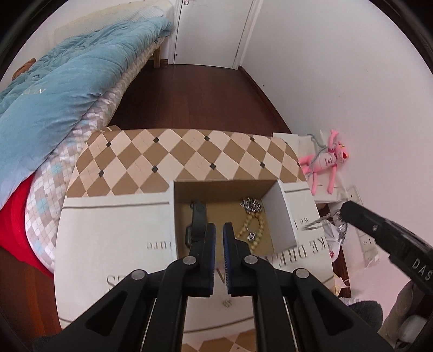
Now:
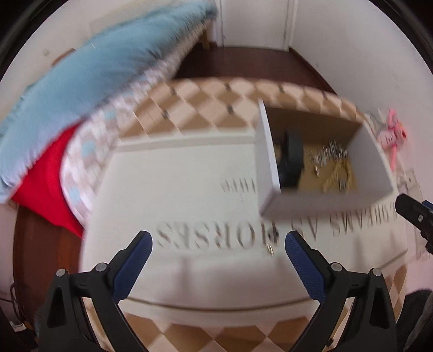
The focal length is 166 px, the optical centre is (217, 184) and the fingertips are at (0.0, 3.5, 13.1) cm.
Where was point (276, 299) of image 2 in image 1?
[198, 326]
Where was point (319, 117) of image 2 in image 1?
[227, 184]
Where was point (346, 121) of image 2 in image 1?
[259, 181]
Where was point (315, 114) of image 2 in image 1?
[222, 183]
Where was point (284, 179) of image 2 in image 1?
[189, 242]
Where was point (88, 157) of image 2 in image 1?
[44, 213]
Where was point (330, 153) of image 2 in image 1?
[243, 208]
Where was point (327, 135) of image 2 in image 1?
[239, 194]
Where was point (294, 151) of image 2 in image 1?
[196, 224]
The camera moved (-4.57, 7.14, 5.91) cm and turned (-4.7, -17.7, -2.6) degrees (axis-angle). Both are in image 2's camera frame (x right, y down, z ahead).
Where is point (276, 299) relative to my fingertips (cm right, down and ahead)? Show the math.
Same point in image 1: (198, 326)
Lens distortion: too large to triangulate
Depth by eye ≈ 14.5 cm
Right of the camera ≈ 6.6 cm
Down from the camera ≈ 13.0 cm
Offset = (right, down, depth) − fingertips = (6.6, 13.0, 14.5) − (0.0, 3.5, 13.1) = (6.6, 9.5, 1.4) cm
Is that point where the fingertips would close? no
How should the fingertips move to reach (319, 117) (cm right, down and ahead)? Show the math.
Same point in image 1: (227, 184)
Lens distortion: too large to triangulate
Depth by eye ≈ 18.4 cm
Right of the camera ≈ 14.0 cm
Down from the camera ≈ -9.2 cm
Offset = (right, down, depth) − fingertips = (14.0, -9.2, 18.4) − (0.0, 3.5, 13.1) = (14.0, -12.7, 5.3) cm
Is that point where the fingertips would close? no
